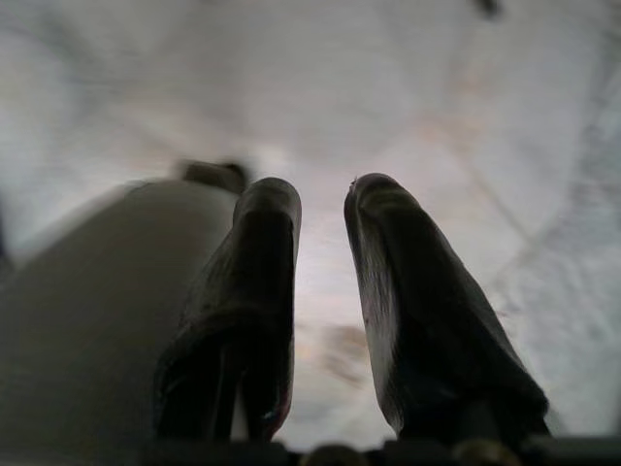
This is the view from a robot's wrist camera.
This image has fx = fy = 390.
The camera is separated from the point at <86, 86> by 54.6 centimeters.
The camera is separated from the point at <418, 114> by 65.2 centimeters.
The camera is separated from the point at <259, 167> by 60.6 centimeters.
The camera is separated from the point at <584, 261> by 79.2 centimeters.
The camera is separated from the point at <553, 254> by 77.4 centimeters.
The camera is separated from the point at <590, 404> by 85.4 centimeters.
